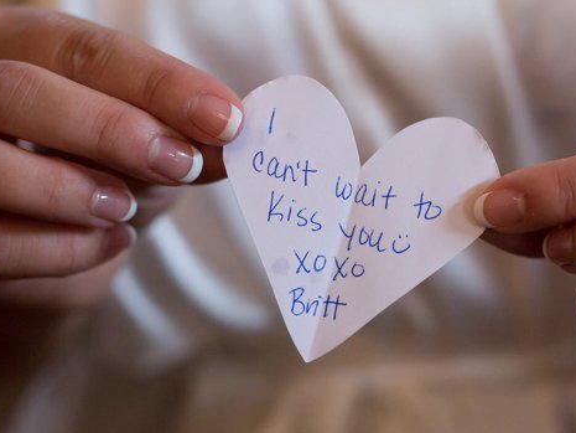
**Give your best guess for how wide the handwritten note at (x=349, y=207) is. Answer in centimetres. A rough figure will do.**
5

